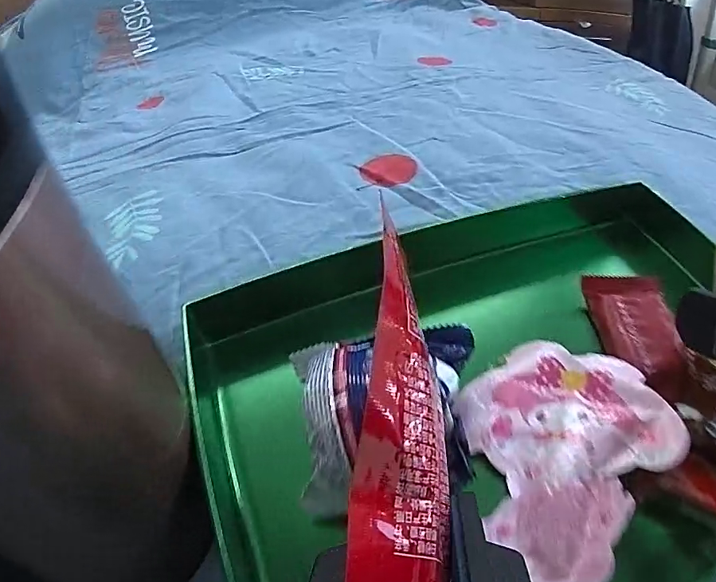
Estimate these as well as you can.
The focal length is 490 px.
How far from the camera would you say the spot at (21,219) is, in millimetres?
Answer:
around 100 mm
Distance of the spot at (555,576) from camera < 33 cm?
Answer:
yes
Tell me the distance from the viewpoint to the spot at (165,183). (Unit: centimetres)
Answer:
around 39.8 cm
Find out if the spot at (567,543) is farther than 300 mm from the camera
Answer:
no
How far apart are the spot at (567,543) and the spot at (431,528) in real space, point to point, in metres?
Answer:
around 0.113 m
